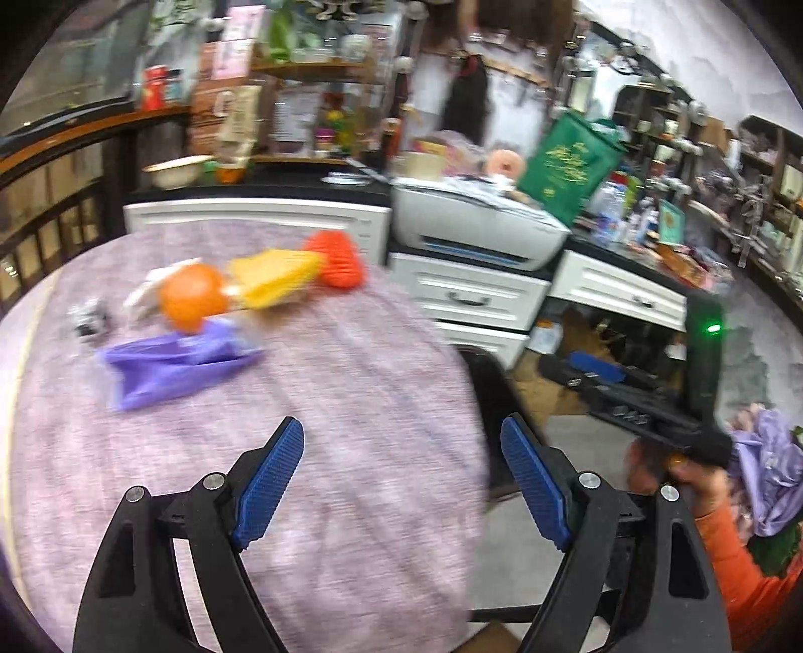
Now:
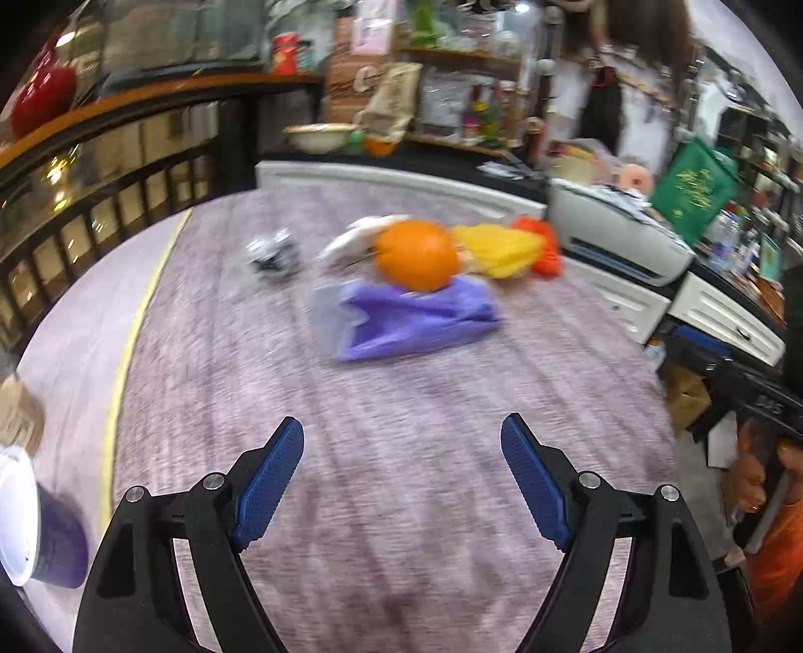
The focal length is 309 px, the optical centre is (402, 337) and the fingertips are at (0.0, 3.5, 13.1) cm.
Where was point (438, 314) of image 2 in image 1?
[175, 363]
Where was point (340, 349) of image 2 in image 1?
[110, 402]
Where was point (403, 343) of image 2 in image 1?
[154, 392]
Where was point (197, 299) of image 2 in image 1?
[49, 363]
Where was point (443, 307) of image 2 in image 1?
[178, 355]
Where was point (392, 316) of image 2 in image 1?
[144, 369]
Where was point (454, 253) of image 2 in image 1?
[219, 293]
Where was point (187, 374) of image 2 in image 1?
[39, 431]
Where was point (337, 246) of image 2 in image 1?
[133, 302]
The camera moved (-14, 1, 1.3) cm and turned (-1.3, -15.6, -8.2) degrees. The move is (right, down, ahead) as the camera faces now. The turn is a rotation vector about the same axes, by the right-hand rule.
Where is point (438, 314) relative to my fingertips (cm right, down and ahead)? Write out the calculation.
Same point in image 1: (175, 363)
Lens distortion: too large to triangulate
Estimated depth ≈ 21.3 cm
Right of the camera = (x - centre x) * depth / focal length = (438 - 402) * 21.3 / 309 = 2.5 cm
Down from the camera = (y - centre y) * depth / focal length = (314 - 337) * 21.3 / 309 = -1.6 cm
From the fingertips = (right, down, depth) - fingertips = (2.5, -1.6, 21.3) - (0.0, 3.5, 13.1) = (2.5, -5.1, 8.2) cm
Between the fingers? no
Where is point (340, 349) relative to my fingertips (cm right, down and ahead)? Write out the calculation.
Same point in image 1: (110, 402)
Lens distortion: too large to triangulate
Estimated depth ≈ 20.4 cm
Right of the camera = (x - centre x) * depth / focal length = (340 - 402) * 20.4 / 309 = -4.1 cm
Down from the camera = (y - centre y) * depth / focal length = (349 - 337) * 20.4 / 309 = 0.8 cm
From the fingertips = (right, down, depth) - fingertips = (-4.1, 0.8, 20.4) - (0.0, 3.5, 13.1) = (-4.1, -2.7, 7.3) cm
Between the fingers? no
